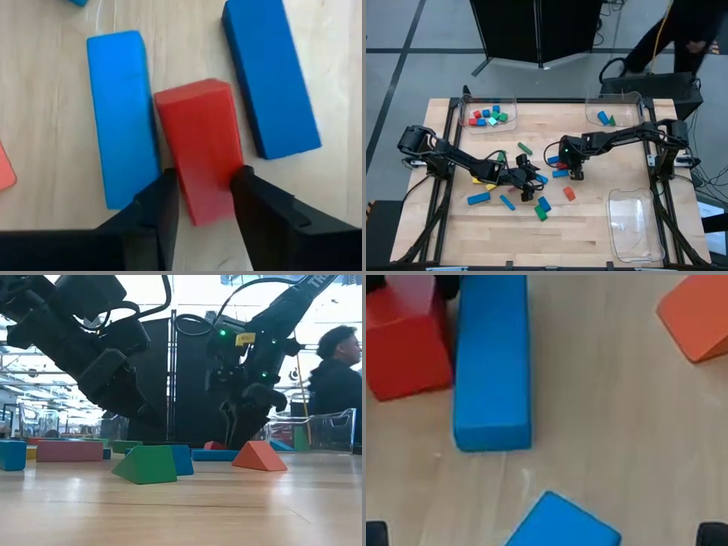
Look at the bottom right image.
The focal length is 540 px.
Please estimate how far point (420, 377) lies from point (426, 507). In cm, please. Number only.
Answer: 4.7
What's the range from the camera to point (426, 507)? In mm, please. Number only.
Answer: 164
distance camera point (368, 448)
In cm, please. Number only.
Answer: 17.6
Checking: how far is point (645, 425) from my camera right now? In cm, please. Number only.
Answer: 18.0
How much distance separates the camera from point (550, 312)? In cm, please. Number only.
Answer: 21.0
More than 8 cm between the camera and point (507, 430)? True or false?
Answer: True.
